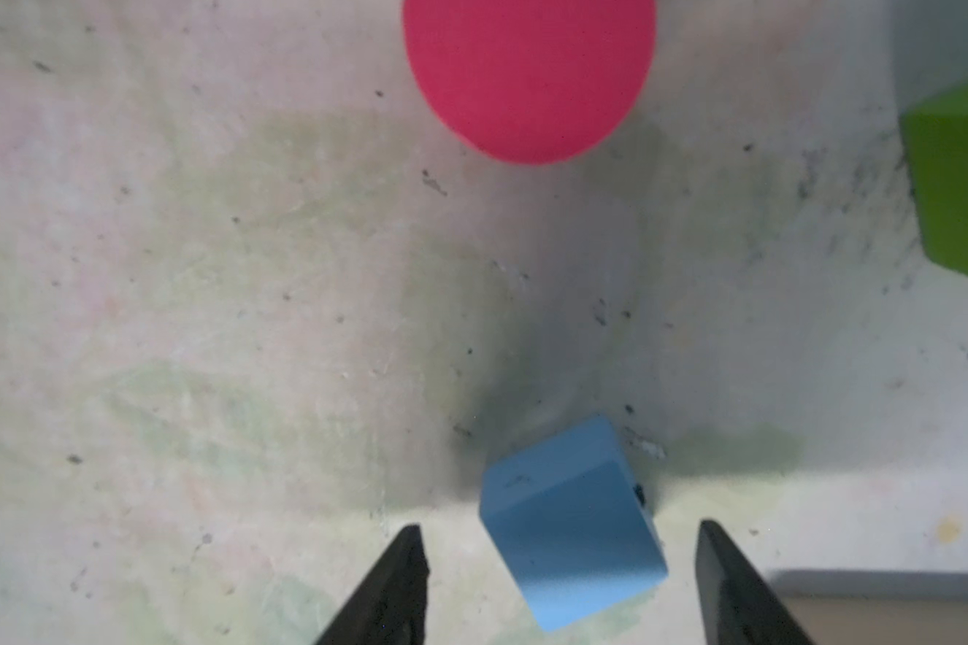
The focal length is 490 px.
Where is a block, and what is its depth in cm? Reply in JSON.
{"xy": [569, 524], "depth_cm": 9.4}
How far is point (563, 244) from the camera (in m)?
0.095
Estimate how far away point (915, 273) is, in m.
0.102
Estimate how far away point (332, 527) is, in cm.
10.7
